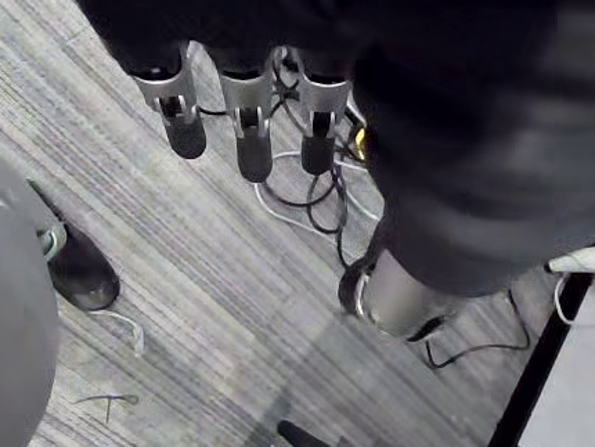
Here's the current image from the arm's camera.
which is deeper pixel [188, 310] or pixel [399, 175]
Pixel [188, 310].
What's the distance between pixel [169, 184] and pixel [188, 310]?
My estimate is 18.9 cm.
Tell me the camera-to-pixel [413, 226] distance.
Approximately 8.5 cm.
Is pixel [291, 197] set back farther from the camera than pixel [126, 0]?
yep
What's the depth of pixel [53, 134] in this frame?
55.3 cm, roughly.
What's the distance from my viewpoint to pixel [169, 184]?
Estimated at 61.9 cm.
